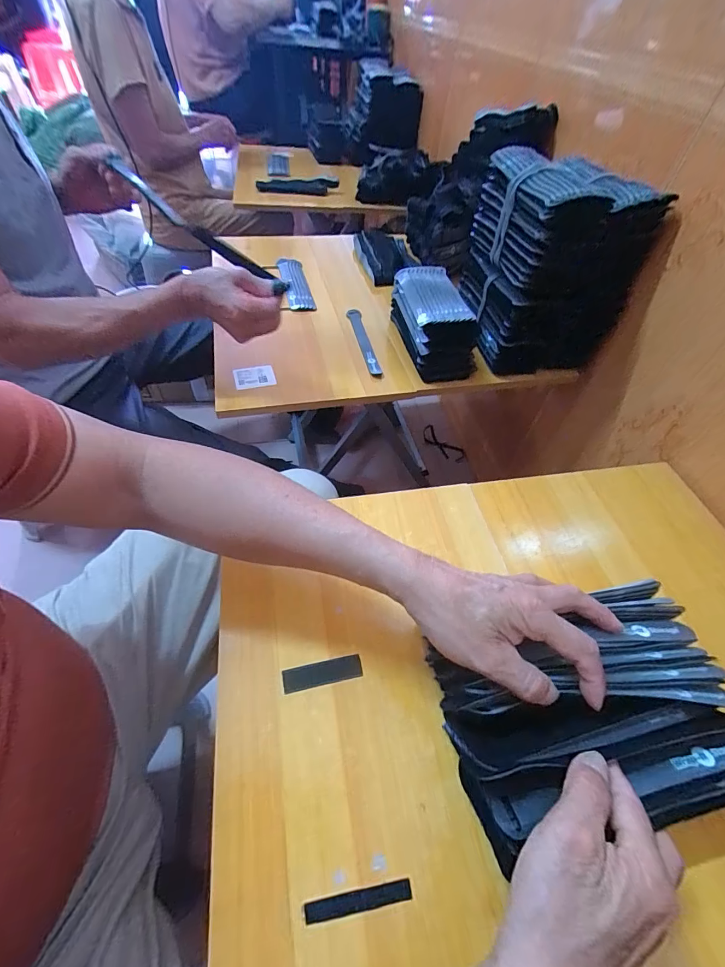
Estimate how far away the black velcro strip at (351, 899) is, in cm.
26.1
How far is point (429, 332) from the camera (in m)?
0.590
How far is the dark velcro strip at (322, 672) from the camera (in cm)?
34.5
